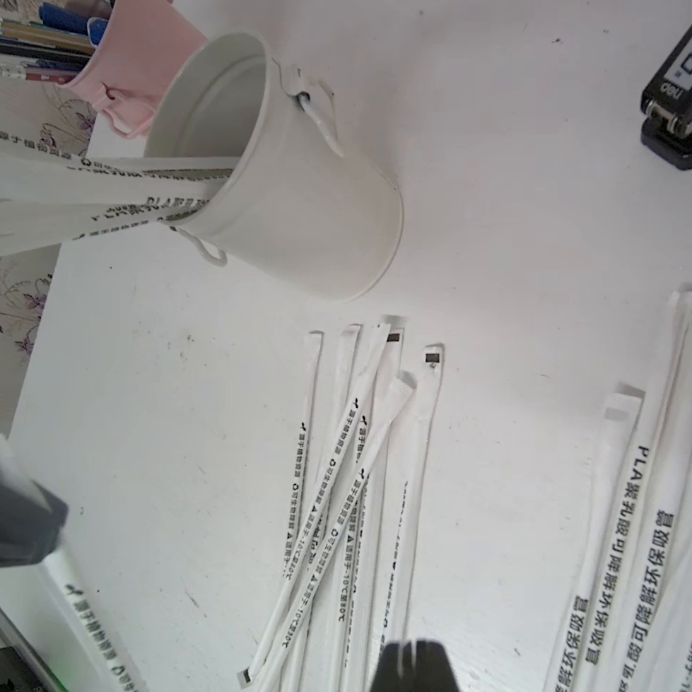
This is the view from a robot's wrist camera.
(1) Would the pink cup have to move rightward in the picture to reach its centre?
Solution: Yes
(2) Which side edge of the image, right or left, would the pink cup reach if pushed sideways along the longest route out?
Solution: Right
